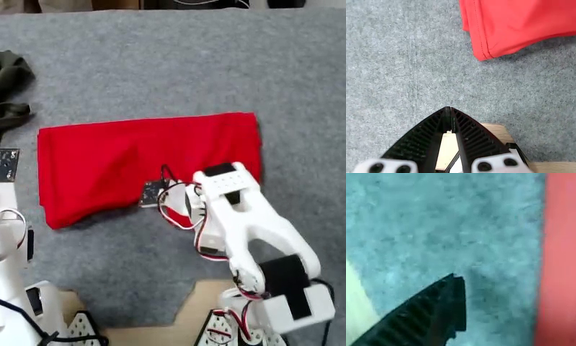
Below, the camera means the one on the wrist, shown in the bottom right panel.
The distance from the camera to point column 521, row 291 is 0.118 meters.
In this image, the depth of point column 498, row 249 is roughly 0.110 meters.
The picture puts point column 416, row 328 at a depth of 0.106 meters.
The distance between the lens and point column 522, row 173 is 0.093 meters.
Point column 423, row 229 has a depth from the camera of 0.112 meters.
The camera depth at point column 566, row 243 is 0.104 meters.
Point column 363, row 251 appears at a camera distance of 0.124 meters.
